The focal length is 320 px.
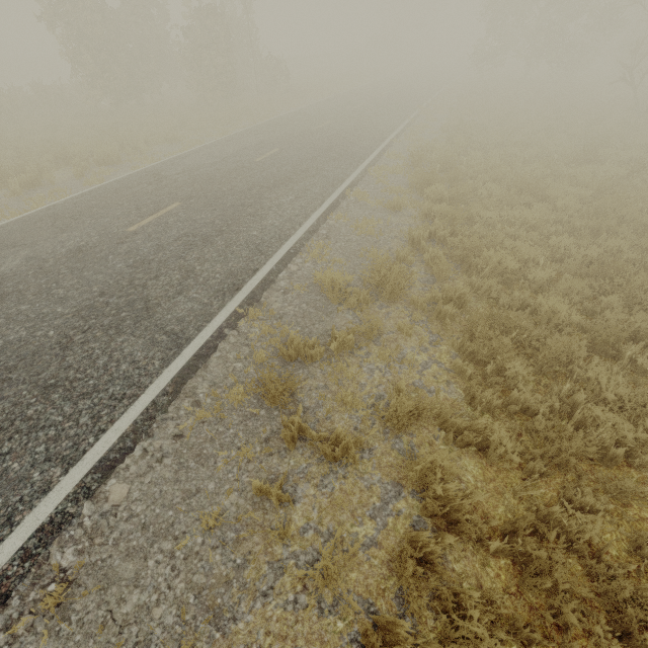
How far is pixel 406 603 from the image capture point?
2.77 m

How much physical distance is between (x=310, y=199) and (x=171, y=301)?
201 inches

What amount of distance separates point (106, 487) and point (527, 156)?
49.7 ft

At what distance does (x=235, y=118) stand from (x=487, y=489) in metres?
21.5

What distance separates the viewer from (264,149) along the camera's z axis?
12.7m

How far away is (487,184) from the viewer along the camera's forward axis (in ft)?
30.9

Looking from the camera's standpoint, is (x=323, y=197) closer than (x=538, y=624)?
No

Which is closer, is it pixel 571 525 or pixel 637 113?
pixel 571 525

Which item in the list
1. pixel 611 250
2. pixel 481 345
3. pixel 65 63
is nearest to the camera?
pixel 481 345

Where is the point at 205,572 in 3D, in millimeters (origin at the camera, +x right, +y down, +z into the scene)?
(-1068, 2231, 2908)

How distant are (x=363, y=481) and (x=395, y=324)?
2.64 m

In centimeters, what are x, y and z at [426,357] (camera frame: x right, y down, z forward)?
(154, 51, 484)

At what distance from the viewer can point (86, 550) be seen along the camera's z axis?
120 inches

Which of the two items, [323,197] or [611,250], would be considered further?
[323,197]

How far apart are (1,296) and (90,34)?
19306 mm

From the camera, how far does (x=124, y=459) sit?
366 centimetres

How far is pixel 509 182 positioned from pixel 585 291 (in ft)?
17.9

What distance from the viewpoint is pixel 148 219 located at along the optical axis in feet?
25.9

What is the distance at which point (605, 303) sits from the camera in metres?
5.61

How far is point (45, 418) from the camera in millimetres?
3857

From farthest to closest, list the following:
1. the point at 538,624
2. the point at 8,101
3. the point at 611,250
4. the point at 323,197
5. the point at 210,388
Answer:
the point at 8,101
the point at 323,197
the point at 611,250
the point at 210,388
the point at 538,624

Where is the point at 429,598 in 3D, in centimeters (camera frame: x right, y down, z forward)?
(87, 226, 266)

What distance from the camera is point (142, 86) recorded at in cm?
1983
